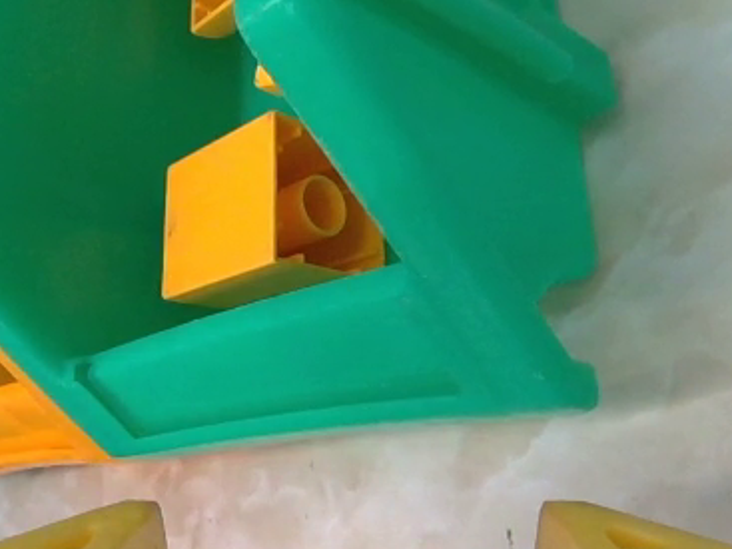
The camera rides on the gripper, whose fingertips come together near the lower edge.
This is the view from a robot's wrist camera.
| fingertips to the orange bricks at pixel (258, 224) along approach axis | 70 millimetres |
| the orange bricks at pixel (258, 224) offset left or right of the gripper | left 17 millimetres |
